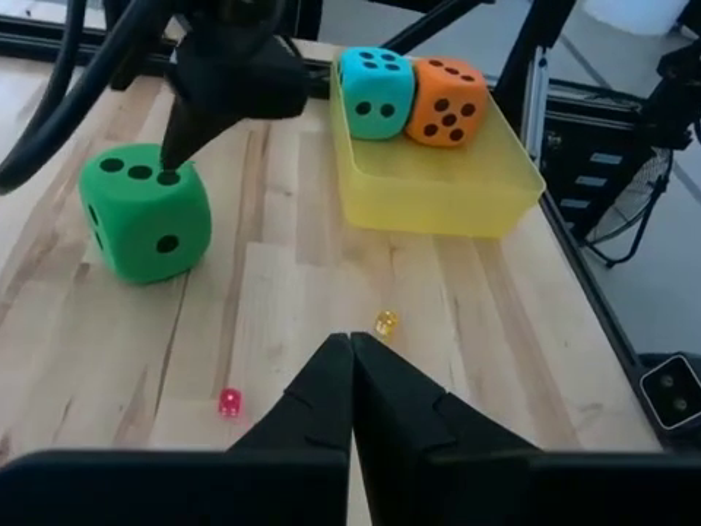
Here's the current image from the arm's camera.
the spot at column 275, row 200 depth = 46.6 cm
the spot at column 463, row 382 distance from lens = 36.7 cm
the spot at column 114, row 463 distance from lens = 3.3 cm
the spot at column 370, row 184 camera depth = 42.3 cm
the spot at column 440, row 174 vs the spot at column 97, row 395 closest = the spot at column 97, row 395
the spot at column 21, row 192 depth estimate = 40.1 cm
